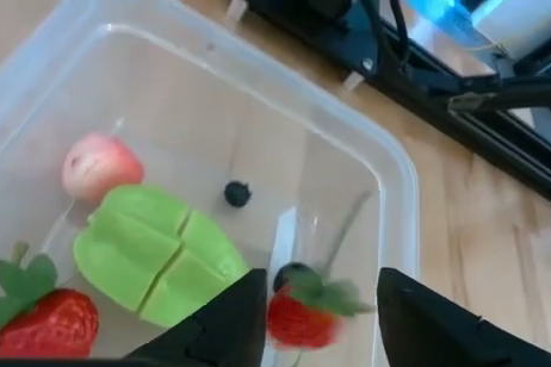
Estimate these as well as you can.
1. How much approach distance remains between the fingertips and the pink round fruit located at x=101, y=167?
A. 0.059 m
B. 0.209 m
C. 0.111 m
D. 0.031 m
A
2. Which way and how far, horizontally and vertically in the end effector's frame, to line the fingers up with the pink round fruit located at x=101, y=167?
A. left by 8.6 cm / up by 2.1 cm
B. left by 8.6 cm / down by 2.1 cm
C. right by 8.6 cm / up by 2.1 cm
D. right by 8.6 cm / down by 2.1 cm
A
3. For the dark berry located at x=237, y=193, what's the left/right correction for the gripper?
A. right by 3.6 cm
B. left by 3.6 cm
B
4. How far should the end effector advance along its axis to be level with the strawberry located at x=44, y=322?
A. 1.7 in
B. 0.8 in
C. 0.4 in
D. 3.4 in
C
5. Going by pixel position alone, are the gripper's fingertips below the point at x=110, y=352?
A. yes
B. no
B
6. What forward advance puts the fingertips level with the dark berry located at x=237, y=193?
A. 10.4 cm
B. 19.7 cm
A
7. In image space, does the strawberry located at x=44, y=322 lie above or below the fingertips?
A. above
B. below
B
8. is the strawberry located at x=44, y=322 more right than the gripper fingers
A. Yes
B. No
B
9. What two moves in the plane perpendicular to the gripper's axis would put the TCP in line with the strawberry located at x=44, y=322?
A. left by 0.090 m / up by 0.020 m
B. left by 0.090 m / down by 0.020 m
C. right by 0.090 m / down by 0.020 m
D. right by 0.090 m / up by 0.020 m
B
